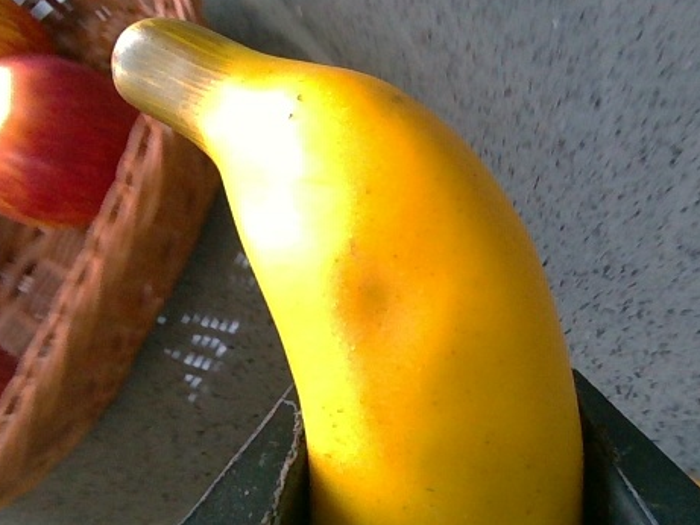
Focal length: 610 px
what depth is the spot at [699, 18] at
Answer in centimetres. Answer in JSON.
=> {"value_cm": 21.2}
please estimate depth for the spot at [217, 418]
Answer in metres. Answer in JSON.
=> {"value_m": 0.264}
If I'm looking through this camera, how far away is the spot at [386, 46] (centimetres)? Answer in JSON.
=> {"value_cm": 26.4}
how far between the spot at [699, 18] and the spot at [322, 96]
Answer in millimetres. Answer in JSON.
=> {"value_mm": 199}
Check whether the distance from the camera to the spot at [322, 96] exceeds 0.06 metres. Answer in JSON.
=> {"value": true}
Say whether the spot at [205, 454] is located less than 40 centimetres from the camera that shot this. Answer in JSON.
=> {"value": true}
